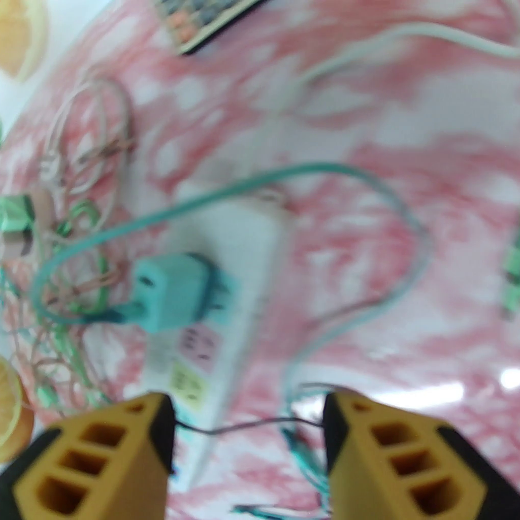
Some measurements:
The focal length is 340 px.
Input: Tell me the along-axis distance from the gripper's tips to the teal plug at (173, 286).
Output: around 3.6in
Input: Tell me the along-axis distance from the gripper's tips to the calculator at (193, 22).
Output: around 8.4in
Input: Do I correct left or right to get aligned with the teal plug at (173, 286)?
Output: left
Input: Is the calculator at (193, 22) further left than the gripper is? (yes/no)
Output: yes
Input: Wrist camera view: which way, up or down, to aim the gripper at the calculator at (193, 22)?
Output: up
